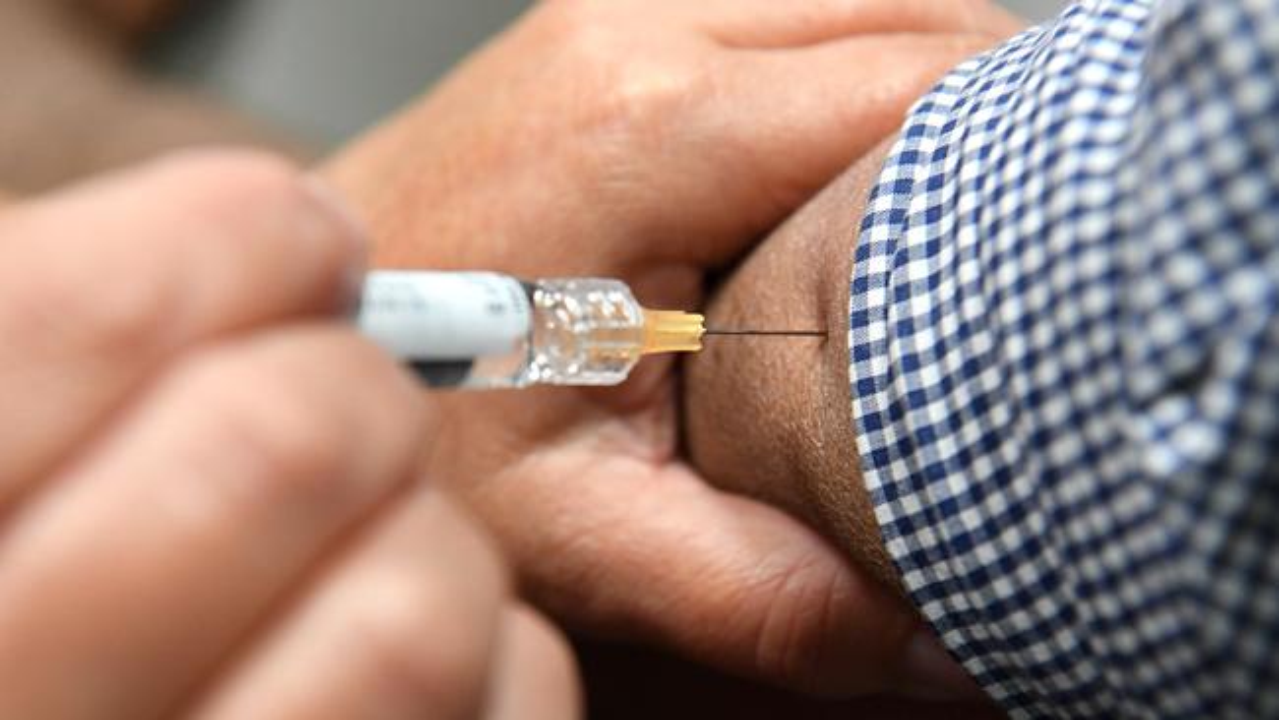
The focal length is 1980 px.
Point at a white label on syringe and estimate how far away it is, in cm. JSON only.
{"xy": [445, 313], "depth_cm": 18.5}
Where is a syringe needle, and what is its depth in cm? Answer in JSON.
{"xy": [766, 333], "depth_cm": 21.9}
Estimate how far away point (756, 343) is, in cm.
22.2
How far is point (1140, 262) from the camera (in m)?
0.163
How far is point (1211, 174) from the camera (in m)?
0.160
